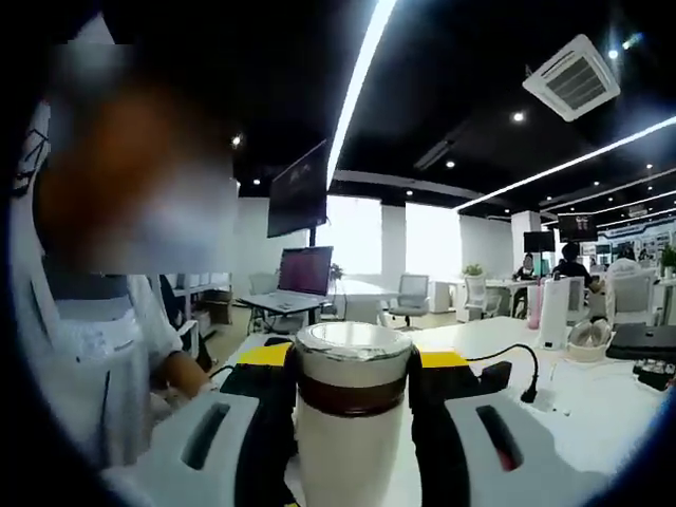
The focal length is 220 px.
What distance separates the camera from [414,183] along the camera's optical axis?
4.261m

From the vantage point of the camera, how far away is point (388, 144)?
130.07 inches

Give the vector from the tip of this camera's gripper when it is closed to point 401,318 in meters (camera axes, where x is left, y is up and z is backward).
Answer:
(-0.812, -1.095, -3.244)

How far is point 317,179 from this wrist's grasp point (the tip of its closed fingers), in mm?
814

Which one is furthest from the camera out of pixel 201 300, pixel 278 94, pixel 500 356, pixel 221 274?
pixel 221 274

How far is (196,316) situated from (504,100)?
14.686 ft

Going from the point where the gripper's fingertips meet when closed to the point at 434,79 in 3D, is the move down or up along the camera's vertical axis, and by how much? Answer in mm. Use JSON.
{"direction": "up", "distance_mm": 1875}

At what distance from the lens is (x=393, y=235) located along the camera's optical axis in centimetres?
500.5

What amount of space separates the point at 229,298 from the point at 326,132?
9.165 feet

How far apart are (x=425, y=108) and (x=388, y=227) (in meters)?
3.005

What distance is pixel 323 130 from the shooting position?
288.9 cm

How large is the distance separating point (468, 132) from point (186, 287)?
4070 millimetres

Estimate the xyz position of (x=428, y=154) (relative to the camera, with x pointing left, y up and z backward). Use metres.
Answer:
(-1.330, 1.565, -3.420)

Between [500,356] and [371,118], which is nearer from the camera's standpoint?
[500,356]

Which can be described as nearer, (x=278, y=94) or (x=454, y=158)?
(x=278, y=94)

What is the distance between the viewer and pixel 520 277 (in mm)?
3216

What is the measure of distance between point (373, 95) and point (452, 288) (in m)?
3.872

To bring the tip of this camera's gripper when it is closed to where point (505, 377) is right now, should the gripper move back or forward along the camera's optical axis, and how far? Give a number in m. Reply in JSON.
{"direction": "forward", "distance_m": 0.182}

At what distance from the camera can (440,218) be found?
5215mm

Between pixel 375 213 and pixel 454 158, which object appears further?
pixel 375 213

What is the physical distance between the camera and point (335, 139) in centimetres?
259.2

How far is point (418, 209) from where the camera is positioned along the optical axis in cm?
520.3

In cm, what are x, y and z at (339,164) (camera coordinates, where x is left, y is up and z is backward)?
(20.3, 156.0, -403.9)

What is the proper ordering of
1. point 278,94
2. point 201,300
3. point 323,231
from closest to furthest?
1. point 278,94
2. point 201,300
3. point 323,231

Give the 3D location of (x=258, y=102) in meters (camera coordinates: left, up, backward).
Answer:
(1.174, 1.831, -2.239)

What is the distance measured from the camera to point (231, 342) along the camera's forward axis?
215.8cm

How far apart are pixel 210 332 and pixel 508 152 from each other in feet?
16.937
